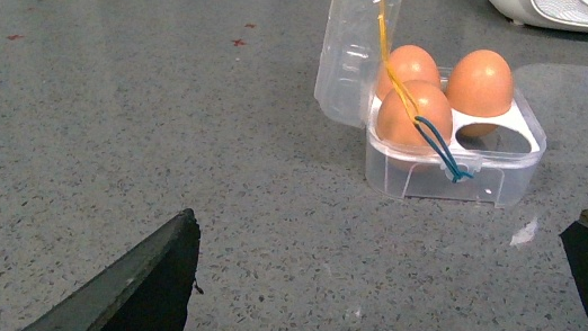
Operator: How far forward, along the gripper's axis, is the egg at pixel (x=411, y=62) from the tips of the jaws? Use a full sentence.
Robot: The forward offset of the egg at pixel (x=411, y=62) from the gripper's fingertips along the tool axis is 7.0 inches.
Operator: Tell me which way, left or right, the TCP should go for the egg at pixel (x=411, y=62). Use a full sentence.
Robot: With the gripper as reference, the egg at pixel (x=411, y=62) sits to the right.
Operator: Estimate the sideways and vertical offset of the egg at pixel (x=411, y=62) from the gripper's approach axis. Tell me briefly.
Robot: Shift 1.3 inches to the right and 1.2 inches down.
